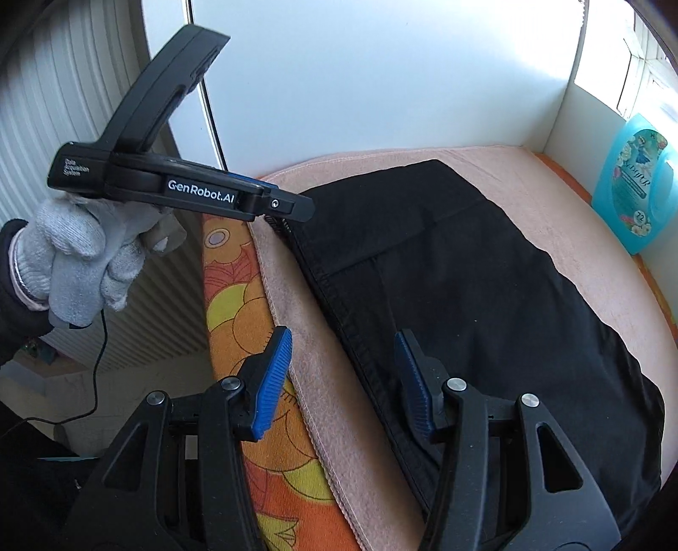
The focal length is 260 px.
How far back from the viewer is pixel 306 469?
10.6 centimetres

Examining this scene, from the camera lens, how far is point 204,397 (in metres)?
0.067

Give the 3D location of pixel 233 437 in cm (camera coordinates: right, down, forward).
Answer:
(-2.9, 4.5, 5.5)

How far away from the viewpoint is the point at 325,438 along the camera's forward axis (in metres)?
0.117

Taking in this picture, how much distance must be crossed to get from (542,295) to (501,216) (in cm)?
9.1

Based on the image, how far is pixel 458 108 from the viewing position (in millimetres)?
262

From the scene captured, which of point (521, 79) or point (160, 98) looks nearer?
point (160, 98)

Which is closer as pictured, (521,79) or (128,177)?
(128,177)

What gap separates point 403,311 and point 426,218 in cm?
9.3

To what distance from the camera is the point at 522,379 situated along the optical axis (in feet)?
0.419

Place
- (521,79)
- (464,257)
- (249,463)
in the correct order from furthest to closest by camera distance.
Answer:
(521,79), (464,257), (249,463)

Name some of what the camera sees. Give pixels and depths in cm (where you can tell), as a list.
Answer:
- towel (305, 339): 15.2 cm
- cable (98, 360)
- pants (487, 296): 16.6 cm
- radiator (63, 106)

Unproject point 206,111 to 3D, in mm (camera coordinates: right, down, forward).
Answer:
(-117, -137, 174)

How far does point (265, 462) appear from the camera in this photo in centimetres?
10.7

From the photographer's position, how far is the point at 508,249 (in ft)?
0.641

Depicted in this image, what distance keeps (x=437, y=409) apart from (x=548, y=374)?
136 millimetres

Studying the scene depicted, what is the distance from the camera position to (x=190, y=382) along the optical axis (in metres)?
0.710

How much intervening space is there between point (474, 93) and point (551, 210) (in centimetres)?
18.1
